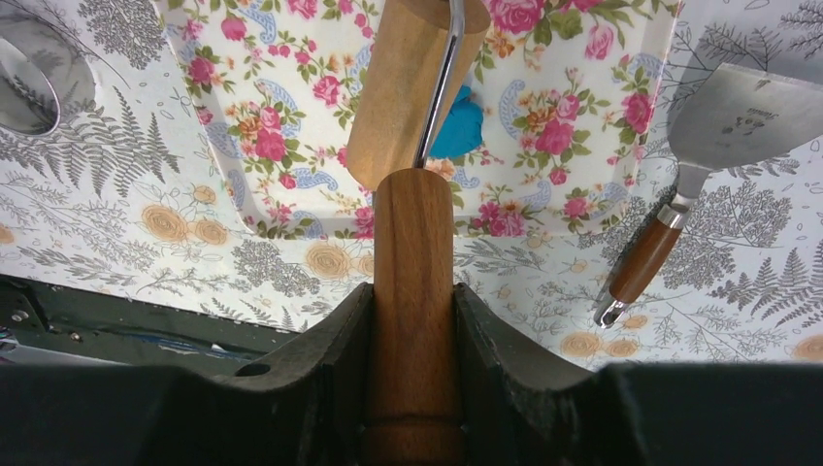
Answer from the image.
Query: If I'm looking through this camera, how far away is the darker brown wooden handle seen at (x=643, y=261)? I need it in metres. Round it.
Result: 0.32 m
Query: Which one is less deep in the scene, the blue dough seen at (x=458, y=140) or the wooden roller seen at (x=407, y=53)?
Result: the wooden roller
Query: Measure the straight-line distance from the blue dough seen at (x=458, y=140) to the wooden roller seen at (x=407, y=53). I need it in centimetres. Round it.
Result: 13 cm
